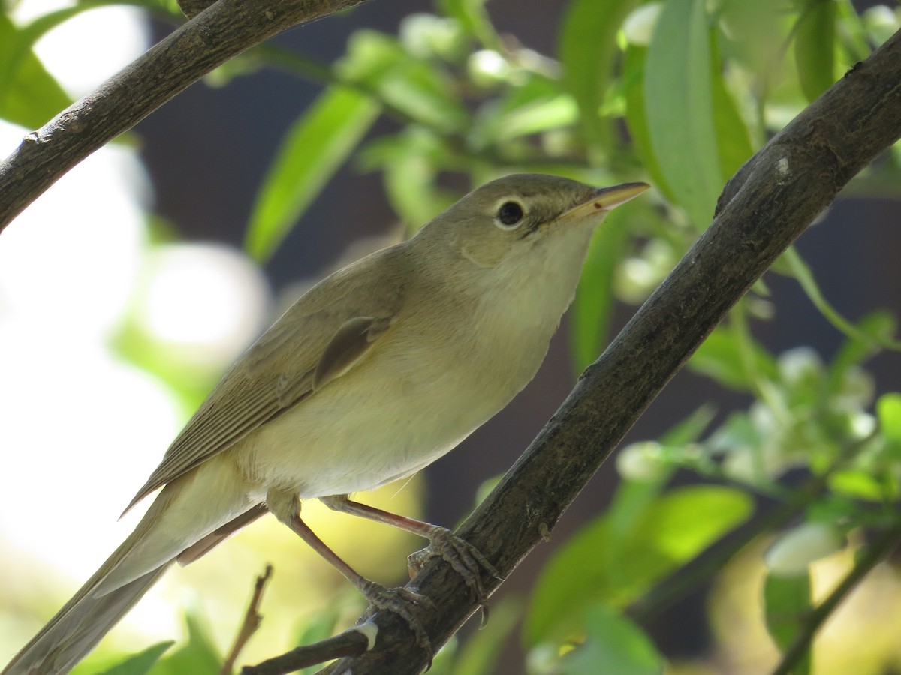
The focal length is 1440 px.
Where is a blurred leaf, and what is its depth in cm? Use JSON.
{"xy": [628, 554], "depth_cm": 27.8}
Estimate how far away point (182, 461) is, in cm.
25.8
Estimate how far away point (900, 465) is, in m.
0.244
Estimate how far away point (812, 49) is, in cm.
20.5
